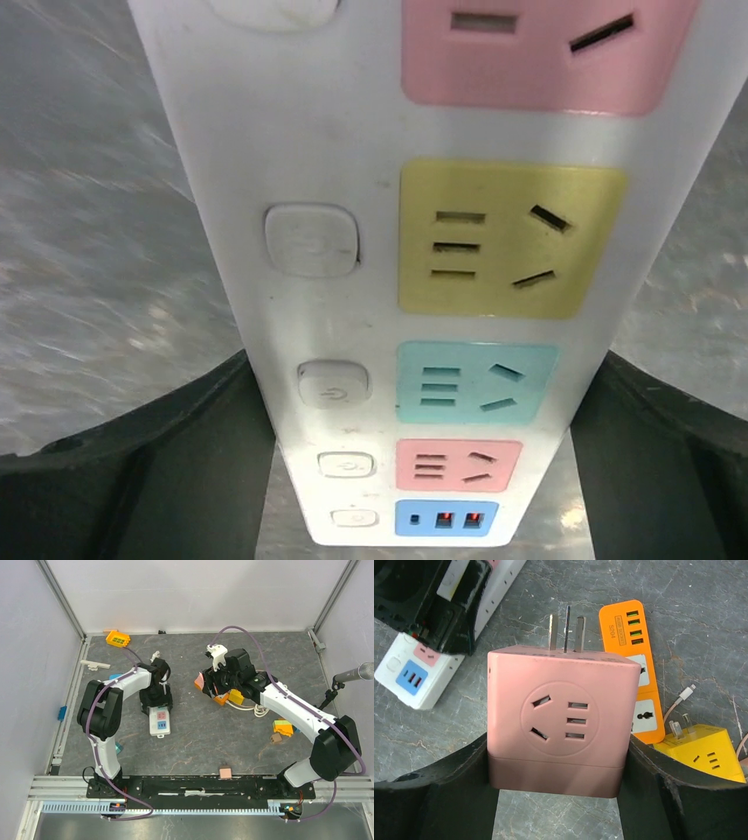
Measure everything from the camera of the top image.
The strip located at (315, 141) sits 3.6 in from the gripper's fingertips.
